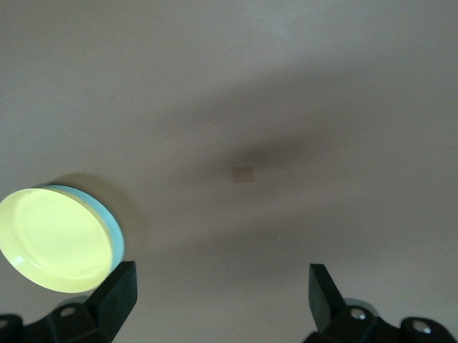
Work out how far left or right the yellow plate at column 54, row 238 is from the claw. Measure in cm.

27.9 centimetres left

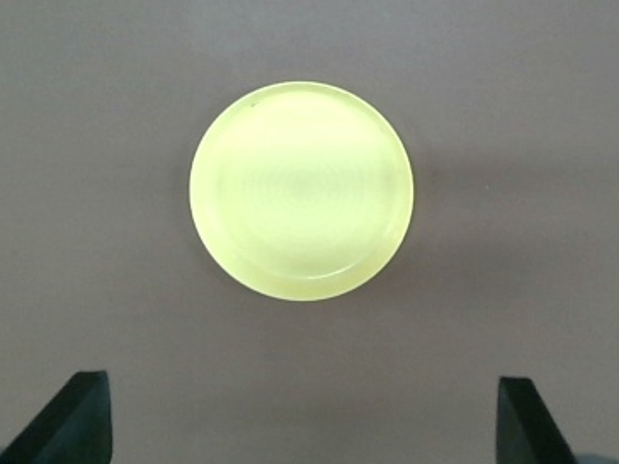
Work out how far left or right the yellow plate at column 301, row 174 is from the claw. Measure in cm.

2.9 centimetres left

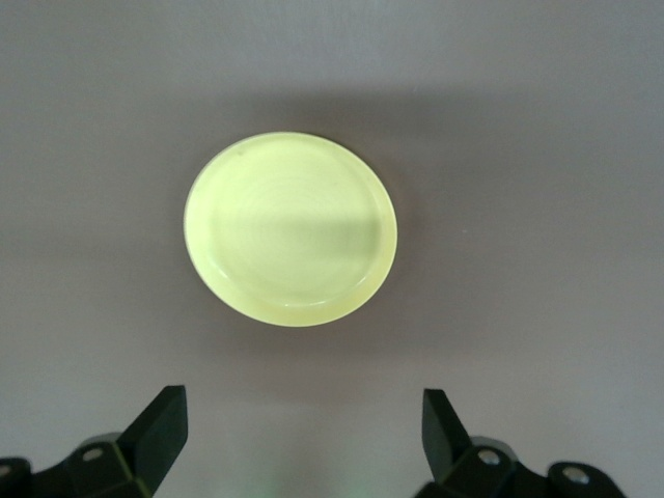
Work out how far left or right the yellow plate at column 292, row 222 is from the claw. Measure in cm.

2.5 centimetres left

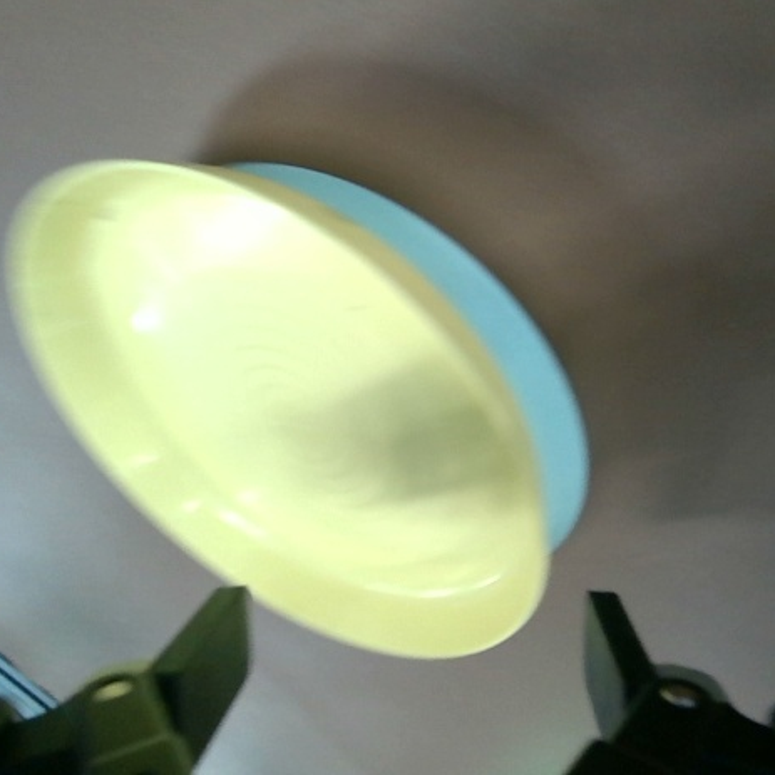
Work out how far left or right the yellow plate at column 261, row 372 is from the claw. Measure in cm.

5.2 centimetres left

